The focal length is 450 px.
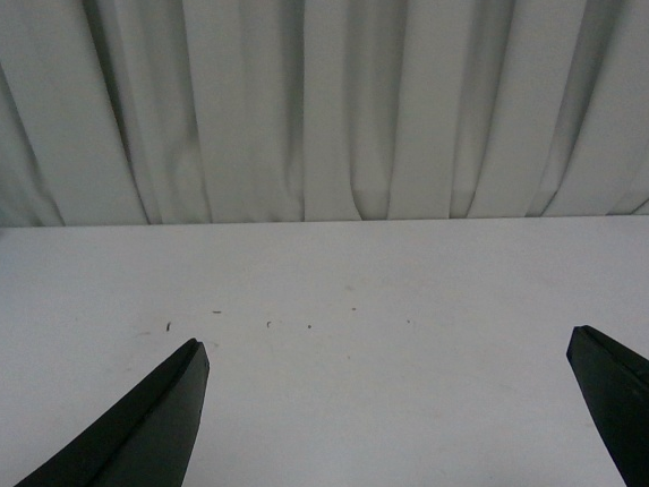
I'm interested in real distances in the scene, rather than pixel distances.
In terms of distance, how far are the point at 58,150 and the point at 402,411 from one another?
0.536 meters

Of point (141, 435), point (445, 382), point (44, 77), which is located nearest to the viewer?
point (141, 435)

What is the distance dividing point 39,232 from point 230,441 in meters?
0.513

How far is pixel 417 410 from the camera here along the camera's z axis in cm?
39.1

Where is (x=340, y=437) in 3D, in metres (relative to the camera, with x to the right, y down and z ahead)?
(0.013, 0.160, 0.370)

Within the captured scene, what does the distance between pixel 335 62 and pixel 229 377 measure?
1.210ft

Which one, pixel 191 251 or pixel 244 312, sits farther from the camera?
pixel 191 251

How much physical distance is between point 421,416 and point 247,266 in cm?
30.1

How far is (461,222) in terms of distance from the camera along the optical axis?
2.270ft

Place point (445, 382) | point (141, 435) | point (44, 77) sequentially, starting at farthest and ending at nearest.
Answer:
point (44, 77) > point (445, 382) > point (141, 435)

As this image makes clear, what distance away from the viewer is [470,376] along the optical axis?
1.386 feet

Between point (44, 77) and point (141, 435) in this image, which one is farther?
point (44, 77)

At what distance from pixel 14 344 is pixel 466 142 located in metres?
0.586

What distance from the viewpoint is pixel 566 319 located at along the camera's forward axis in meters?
0.491

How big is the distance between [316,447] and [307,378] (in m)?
0.073

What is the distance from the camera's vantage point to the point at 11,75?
0.534 meters

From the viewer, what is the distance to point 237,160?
608 mm

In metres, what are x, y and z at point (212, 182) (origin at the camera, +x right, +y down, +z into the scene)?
(-0.156, -0.084, 0.630)

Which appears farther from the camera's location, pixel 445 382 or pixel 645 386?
pixel 445 382

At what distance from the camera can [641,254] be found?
604 millimetres

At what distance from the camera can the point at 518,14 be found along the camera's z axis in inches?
19.62

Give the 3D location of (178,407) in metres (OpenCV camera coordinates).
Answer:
(-0.027, 0.031, 0.085)

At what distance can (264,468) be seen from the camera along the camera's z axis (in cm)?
34.8
